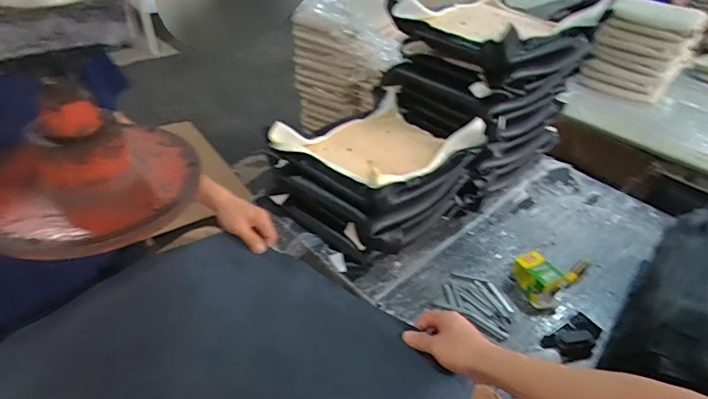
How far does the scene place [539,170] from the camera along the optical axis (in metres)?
1.610

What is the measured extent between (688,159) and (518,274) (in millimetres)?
1416

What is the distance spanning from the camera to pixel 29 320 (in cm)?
68.1

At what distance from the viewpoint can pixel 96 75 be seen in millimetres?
735

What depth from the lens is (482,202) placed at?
1.476m

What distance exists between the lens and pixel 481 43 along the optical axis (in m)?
1.212

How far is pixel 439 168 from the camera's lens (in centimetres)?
129.5

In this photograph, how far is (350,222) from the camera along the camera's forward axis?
121.6 centimetres

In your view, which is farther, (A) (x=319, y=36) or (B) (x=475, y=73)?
(A) (x=319, y=36)

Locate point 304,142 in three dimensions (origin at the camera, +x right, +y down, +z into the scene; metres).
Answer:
(-0.145, -0.169, 1.311)

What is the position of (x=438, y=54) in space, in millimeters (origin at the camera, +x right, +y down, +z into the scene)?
(261, -447, 1358)

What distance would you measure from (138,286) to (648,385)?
0.695 metres

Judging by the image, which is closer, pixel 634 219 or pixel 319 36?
pixel 634 219

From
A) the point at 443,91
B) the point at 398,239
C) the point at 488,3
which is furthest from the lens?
the point at 488,3

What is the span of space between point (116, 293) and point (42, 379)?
14.9 centimetres

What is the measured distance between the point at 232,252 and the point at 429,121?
901 mm

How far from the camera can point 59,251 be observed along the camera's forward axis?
26.2cm

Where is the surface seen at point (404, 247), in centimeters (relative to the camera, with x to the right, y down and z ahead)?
(14.6, 14.1, 128.4)

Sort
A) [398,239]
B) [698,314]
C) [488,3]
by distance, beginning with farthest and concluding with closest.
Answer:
[488,3], [398,239], [698,314]

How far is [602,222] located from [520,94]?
525mm

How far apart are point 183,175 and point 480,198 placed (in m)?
1.272

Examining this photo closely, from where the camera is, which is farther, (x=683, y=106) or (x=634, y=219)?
(x=683, y=106)

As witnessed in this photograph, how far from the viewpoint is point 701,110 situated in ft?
7.346
